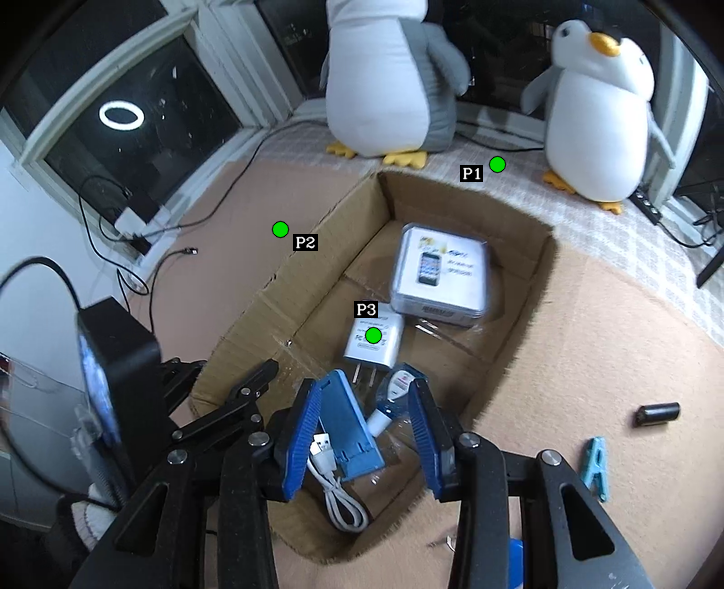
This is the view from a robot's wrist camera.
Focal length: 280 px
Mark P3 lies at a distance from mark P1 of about 265 mm.
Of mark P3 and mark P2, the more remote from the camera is mark P2.
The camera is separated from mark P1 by 280 mm.
